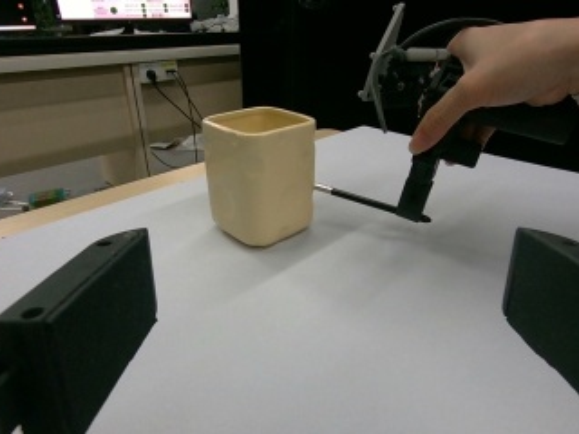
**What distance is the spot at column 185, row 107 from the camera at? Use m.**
1.753 meters

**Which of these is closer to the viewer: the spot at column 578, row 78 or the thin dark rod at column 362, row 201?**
the spot at column 578, row 78

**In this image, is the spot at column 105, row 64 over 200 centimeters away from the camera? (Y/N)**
N

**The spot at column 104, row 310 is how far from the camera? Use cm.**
7.3 centimeters

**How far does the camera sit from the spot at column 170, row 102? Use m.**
1.693 meters

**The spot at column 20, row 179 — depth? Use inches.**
82.7 inches

